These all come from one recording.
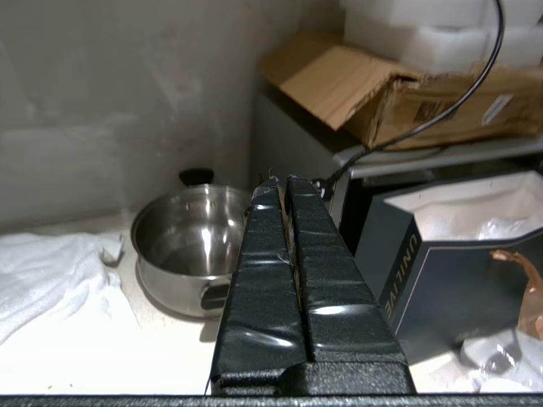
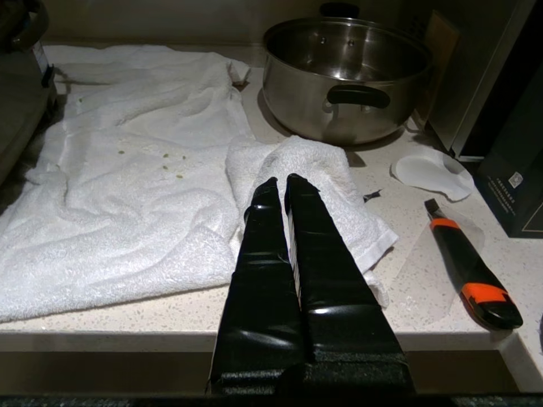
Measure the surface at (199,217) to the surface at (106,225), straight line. 0.10 meters
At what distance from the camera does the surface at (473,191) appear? 0.50 meters
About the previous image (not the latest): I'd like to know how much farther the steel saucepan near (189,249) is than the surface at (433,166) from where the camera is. 0.19 meters
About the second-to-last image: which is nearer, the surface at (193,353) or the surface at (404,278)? the surface at (404,278)
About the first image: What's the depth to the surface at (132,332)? 0.55 meters
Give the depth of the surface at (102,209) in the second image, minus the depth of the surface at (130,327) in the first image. -0.15 meters
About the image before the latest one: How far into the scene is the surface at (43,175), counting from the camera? 0.66 meters
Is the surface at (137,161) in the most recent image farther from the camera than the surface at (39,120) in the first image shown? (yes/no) no
